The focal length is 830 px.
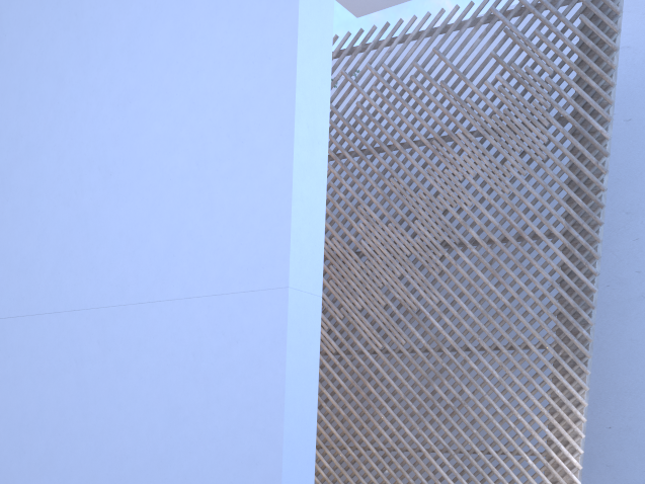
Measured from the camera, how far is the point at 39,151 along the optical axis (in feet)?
12.1

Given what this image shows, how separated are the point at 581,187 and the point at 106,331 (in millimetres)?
4187

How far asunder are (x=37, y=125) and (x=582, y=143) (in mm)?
4183

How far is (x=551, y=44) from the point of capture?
6.84 meters

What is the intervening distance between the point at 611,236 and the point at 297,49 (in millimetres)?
4979

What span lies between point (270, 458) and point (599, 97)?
4696mm

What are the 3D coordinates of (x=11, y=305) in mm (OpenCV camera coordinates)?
(-1321, 246, 3654)

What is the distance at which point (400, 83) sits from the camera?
7348 mm

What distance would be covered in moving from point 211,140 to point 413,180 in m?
4.11

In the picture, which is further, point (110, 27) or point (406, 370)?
point (406, 370)

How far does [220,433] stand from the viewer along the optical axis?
113 inches

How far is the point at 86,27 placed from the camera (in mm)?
3614

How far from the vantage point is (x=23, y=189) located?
12.2 ft

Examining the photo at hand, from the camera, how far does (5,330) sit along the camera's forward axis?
3.65 m

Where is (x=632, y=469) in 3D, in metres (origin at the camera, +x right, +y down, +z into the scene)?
(2.52, 1.75, 6.72)

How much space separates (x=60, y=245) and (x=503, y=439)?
4.96m

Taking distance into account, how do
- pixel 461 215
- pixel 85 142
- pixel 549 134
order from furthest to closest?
1. pixel 461 215
2. pixel 549 134
3. pixel 85 142

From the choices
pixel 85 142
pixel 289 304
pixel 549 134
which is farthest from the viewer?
pixel 549 134

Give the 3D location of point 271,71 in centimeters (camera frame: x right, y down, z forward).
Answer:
(-17, -50, 304)

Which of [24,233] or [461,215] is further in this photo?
[461,215]

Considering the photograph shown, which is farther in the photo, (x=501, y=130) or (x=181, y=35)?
(x=501, y=130)

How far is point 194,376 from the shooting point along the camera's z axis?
9.81 feet

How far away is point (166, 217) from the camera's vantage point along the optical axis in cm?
320
